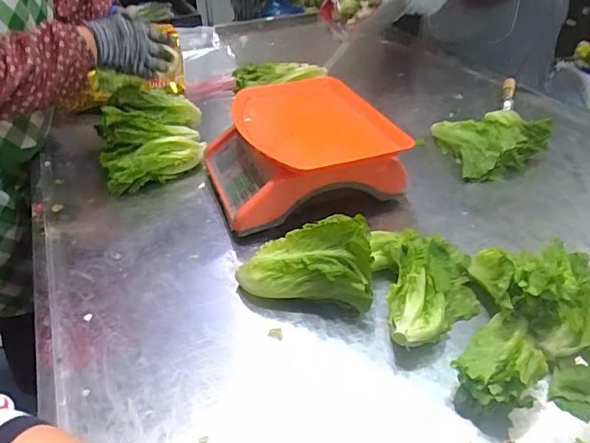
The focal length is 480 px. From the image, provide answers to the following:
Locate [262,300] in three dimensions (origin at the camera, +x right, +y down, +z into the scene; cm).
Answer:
(-4.3, 10.5, 64.1)

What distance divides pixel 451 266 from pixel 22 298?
0.861 meters

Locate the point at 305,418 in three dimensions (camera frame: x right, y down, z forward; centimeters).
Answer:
(1.1, 20.9, 51.2)

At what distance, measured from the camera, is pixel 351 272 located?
58.1cm

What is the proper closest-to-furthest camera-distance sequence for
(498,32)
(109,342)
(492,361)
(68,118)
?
(492,361)
(109,342)
(68,118)
(498,32)

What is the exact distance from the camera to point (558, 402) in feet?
1.679

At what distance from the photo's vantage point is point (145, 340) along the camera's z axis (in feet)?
1.912

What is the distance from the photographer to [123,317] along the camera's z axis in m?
0.621

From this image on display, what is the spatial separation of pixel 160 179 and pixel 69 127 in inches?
17.38

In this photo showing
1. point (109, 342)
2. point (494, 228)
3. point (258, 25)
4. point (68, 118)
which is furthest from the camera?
point (258, 25)

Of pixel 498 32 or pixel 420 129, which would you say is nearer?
pixel 420 129

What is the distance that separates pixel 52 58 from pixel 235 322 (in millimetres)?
454

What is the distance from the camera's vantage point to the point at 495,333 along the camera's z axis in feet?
1.774

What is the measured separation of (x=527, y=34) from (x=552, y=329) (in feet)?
3.220

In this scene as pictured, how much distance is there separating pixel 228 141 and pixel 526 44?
89.0 cm

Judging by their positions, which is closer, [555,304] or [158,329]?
[555,304]

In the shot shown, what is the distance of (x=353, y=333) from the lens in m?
0.593

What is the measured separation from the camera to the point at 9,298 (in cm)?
99.8

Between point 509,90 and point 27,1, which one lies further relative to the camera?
point 509,90

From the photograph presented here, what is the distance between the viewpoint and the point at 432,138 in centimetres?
95.0

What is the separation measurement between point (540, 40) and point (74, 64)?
1.119 meters

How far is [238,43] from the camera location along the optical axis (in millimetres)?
1491

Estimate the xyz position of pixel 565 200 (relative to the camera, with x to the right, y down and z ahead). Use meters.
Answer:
(0.454, -0.036, 0.807)
